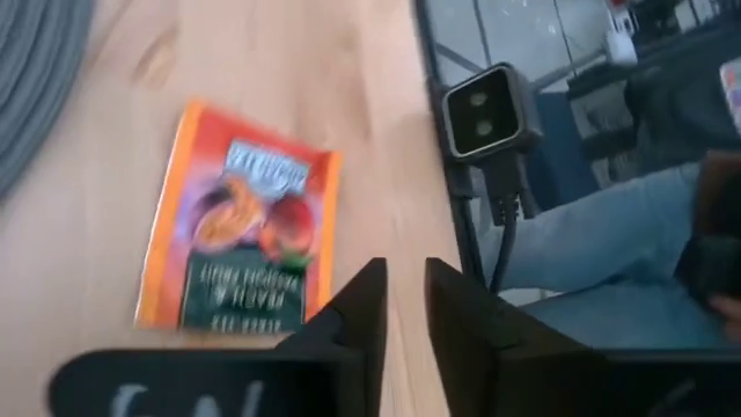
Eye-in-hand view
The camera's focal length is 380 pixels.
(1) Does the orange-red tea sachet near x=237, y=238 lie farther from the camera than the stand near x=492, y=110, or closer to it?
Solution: Closer.
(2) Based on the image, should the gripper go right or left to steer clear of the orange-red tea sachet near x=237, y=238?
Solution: Right.
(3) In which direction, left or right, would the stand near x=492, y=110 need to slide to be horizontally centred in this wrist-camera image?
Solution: Left.
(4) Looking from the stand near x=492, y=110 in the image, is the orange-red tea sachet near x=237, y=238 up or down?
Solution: Down.
